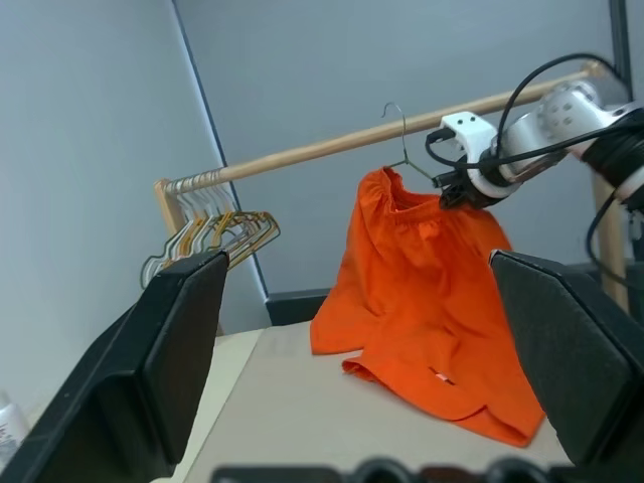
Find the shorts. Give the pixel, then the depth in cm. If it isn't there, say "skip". (423, 273), 59.2 centimetres
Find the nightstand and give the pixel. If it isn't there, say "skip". skip
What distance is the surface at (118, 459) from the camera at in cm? The depth is 6.4 centimetres.
